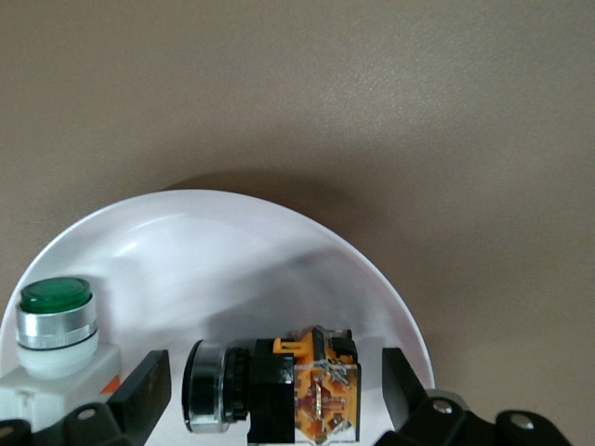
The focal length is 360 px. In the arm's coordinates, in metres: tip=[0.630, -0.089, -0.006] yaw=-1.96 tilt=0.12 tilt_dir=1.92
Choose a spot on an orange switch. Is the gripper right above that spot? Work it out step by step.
Orange switch: pixel (279, 390)
Spot straight below the gripper: (275, 355)
Gap right in the picture ≈ 0.006 m
Gap up in the picture ≈ 0.002 m
Picture right, in the arm's axes = (cos(yaw), sin(yaw)) = (cos(-1.96), sin(-1.96)) = (-0.379, -0.925)
Picture up, in the arm's axes = (-sin(yaw), cos(yaw)) = (0.925, -0.379)
Move = gap right · picture right + gap up · picture up = 0.006 · (-0.379, -0.925) + 0.002 · (0.925, -0.379) = (0.000, -0.006) m
Target = tip + move = (0.630, -0.089) + (0.000, -0.006) = (0.630, -0.095) m
Length of the move = √(0.000² + (-0.006)²) = 0.006 m
Lined up (within 0.02 m)? 0.006 < 0.02, so yes
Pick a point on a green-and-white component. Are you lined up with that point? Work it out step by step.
Green-and-white component: pixel (56, 321)
Spot straight below the gripper: (275, 355)
Gap right in the picture ≈ -0.080 m
Gap up in the picture ≈ 0.029 m
Picture right, in the arm's axes = (cos(yaw), sin(yaw)) = (cos(-1.96), sin(-1.96)) = (-0.379, -0.925)
Picture up, in the arm's axes = (-sin(yaw), cos(yaw)) = (0.925, -0.379)
Move = gap right · picture right + gap up · picture up = -0.080 · (-0.379, -0.925) + 0.029 · (0.925, -0.379) = (0.057, 0.063) m
Target = tip + move = (0.630, -0.089) + (0.057, 0.063) = (0.687, -0.026) m
Length of the move = √(0.057² + 0.063²) = 0.085 m
Lined up (within 0.02 m)? 0.085 ≥ 0.02, so no
